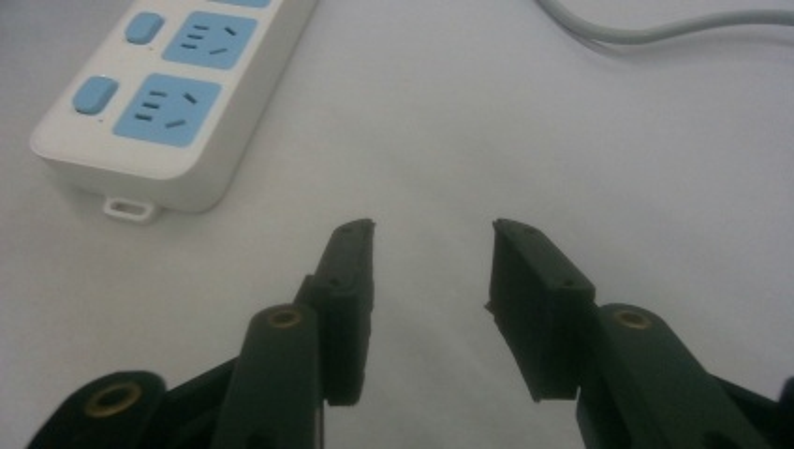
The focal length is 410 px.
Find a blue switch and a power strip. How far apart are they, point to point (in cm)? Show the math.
Blue switch: pixel (98, 88), depth ≈ 16.8 cm
Power strip: pixel (145, 131), depth ≈ 16.0 cm
Difference in the image plane ≈ 3.2 cm
Depth difference = 16.8 − 16.0 = 0.8 cm
Straight-line distance = √(difference in the image plane² + depth difference²) = √(3.2² + 0.8²) = 3.3 cm
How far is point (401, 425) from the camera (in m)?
0.141
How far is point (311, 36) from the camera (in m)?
0.227
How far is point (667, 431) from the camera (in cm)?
4.7
